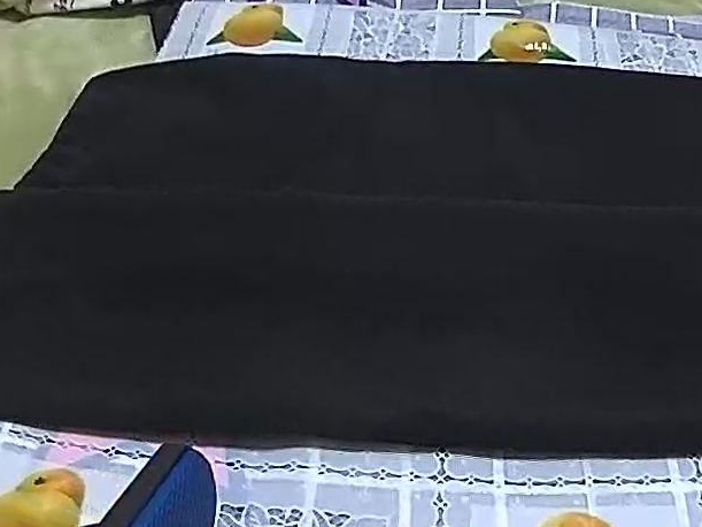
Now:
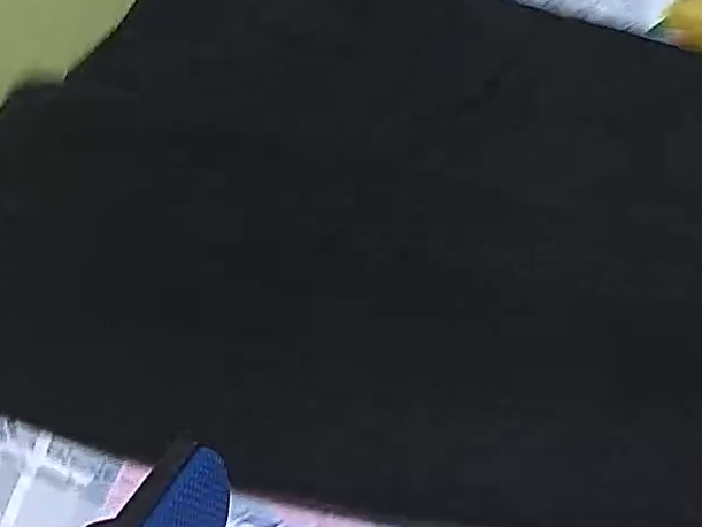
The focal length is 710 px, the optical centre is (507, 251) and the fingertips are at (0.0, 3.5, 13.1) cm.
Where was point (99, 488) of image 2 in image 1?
[44, 449]
